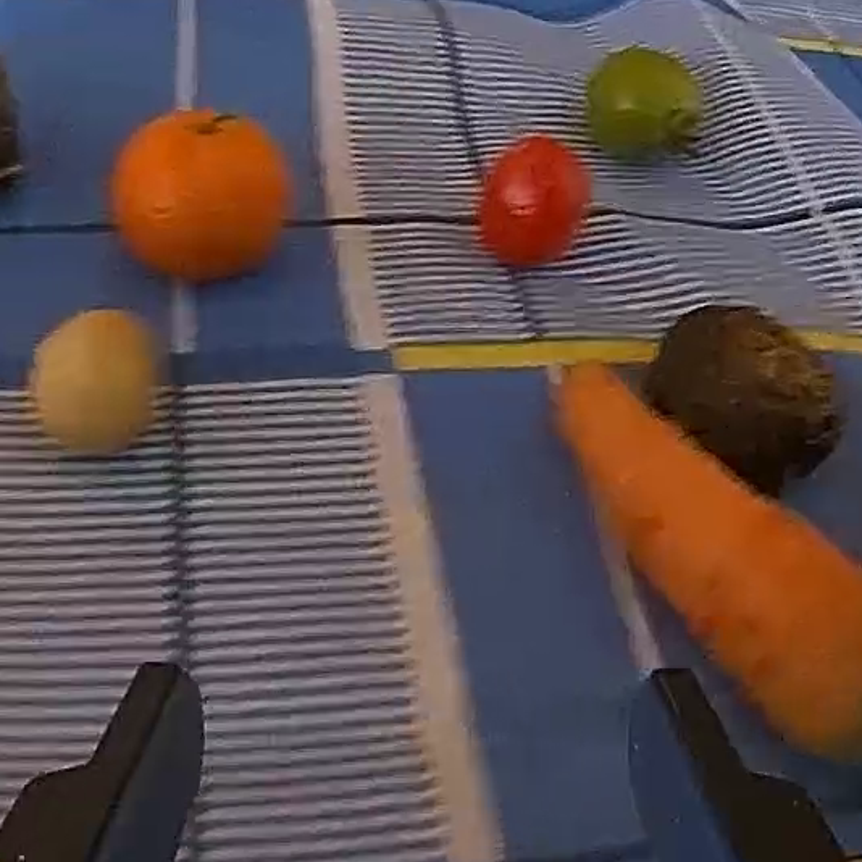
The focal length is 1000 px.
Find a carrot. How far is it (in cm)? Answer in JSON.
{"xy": [819, 643], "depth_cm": 14.6}
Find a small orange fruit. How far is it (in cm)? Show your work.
Position in the image: (199, 191)
Edges: (112, 180), (286, 211)
Span in the image = √((286 − 112)² + (211 − 180)²) = 177 px
Real span ≈ 3.7 cm
Distance = focal length × real span ÷ span in the image = 1000 × 3.7 ÷ 177 = 20.9 cm
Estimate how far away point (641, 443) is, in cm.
17.8
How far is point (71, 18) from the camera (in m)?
0.251
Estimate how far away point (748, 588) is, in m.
0.154
